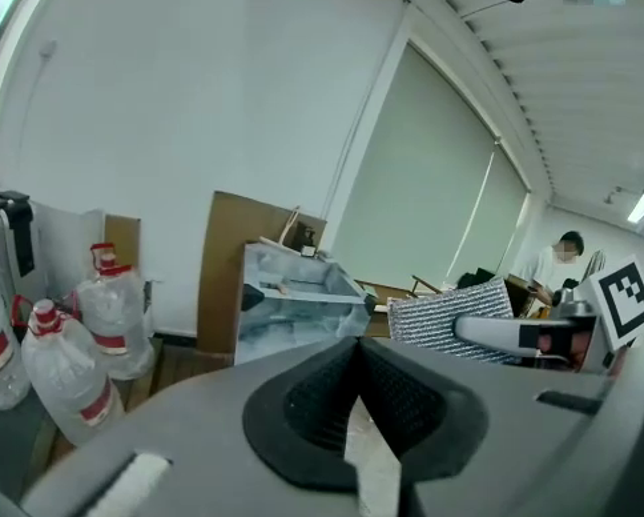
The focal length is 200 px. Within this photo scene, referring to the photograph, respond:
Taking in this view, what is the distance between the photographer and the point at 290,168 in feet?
3.34

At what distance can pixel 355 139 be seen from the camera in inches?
41.04

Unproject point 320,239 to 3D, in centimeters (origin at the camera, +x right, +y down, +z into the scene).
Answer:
(-1.3, -11.6, 121.0)

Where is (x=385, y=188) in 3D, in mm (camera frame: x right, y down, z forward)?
(473, -530, 1409)

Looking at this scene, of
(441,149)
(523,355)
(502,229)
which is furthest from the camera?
(502,229)

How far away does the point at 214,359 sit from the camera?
120.5 cm

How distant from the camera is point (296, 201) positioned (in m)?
1.10

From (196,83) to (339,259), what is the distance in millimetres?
1372

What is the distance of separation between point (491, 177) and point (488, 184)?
11.5 centimetres

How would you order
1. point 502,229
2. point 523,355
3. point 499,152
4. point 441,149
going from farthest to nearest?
1. point 502,229
2. point 499,152
3. point 441,149
4. point 523,355

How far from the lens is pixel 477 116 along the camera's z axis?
1474mm

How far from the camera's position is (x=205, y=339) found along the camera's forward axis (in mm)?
1197

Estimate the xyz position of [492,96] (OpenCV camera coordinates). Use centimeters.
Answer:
(169.0, -163.3, 120.4)

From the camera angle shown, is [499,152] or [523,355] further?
[499,152]

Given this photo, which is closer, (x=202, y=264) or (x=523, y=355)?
(x=523, y=355)

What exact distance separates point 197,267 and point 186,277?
0.09 m

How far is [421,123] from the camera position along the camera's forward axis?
1298 millimetres

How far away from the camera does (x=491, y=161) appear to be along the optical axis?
1.82 m

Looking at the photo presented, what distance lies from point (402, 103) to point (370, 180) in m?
0.68

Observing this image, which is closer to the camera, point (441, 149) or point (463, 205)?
point (441, 149)

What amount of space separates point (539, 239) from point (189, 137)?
5.56 m

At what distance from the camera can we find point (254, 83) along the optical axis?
2.547 feet

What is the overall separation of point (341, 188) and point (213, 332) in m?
1.19
